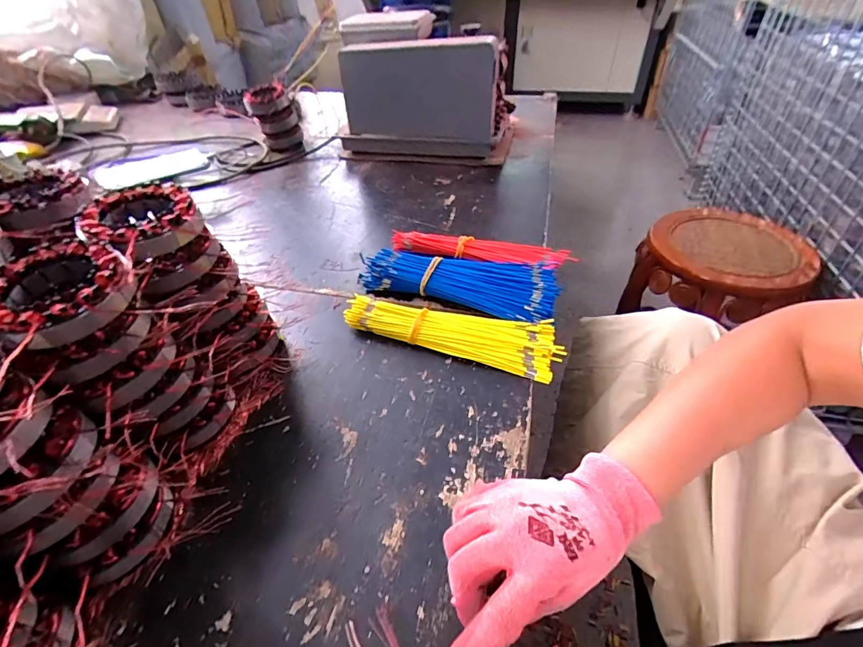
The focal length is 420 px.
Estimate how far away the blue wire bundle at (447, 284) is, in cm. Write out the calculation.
Opposite edges: (359, 274), (557, 297)
Physical size ~ 25.8 cm
Apparent size = sqrt((557 - 359)**2 + (297 - 274)**2) = 199 px
Distance from the camera = focal length * physical size / apparent size = 420 * 25.8 / 199 = 54.5 cm
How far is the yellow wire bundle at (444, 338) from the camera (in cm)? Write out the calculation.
Opposite edges: (353, 296), (564, 356)
Physical size ~ 25.4 cm
Apparent size = sqrt((564 - 353)**2 + (356 - 296)**2) = 219 px
Distance from the camera = focal length * physical size / apparent size = 420 * 25.4 / 219 = 48.7 cm
